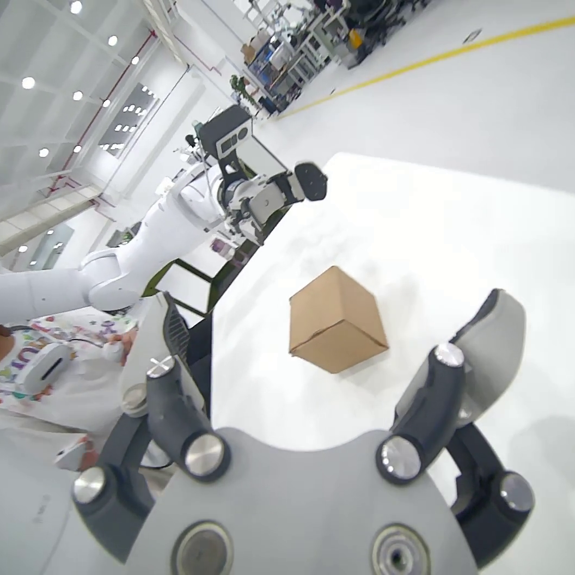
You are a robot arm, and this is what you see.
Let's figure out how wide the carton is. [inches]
4.7
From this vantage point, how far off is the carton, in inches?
10.1
